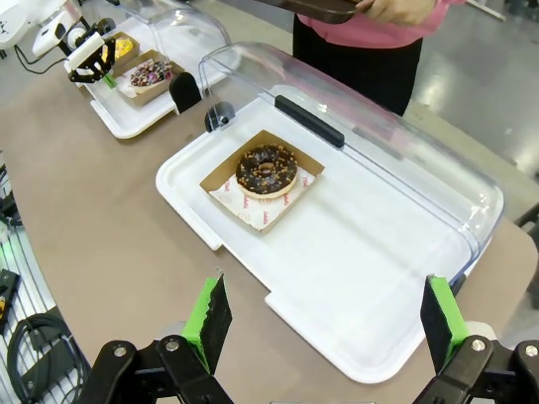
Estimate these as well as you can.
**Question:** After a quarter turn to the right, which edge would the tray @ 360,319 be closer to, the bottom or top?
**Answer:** bottom

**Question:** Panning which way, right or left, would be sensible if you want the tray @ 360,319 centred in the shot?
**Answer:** right

